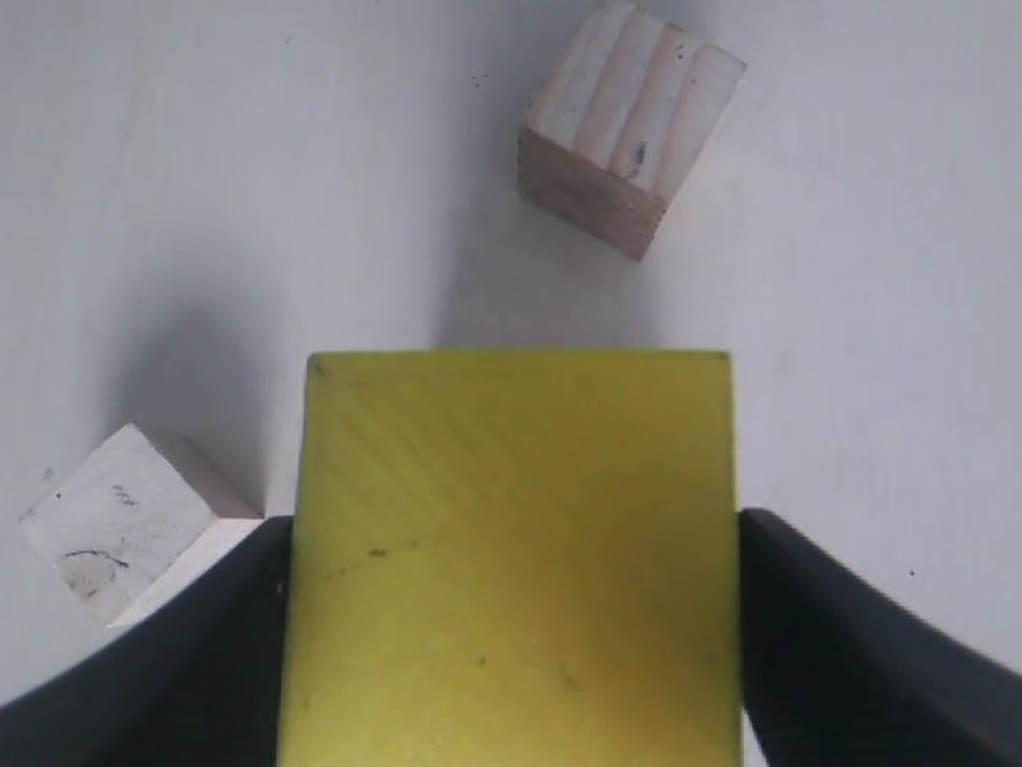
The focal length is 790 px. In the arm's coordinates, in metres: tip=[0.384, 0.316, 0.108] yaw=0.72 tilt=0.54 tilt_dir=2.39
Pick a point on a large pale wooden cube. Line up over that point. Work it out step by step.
Large pale wooden cube: at (626, 112)
Going straight down, the gripper lands at: (519, 572)
Offset right in the picture ~ 0.027 m
Offset up in the picture ~ 0.122 m
Picture right, in the arm's axes = (cos(yaw), sin(yaw)) = (cos(0.72), sin(0.72)) = (0.752, 0.659)
Picture up, in the arm's axes = (-sin(yaw), cos(yaw)) = (-0.659, 0.752)
Move = offset right * picture right + offset up * picture up = 0.027 * (0.752, 0.659) + 0.122 * (-0.659, 0.752) = (-0.060, 0.110) m
Goal = tip + move = (0.384, 0.316) + (-0.060, 0.110) = (0.324, 0.426) m
Distance to move = sqrt((-0.060)**2 + 0.110**2) = 0.125 m
Lined up before the move (within 0.02 m)? 0.125 >= 0.02, so no
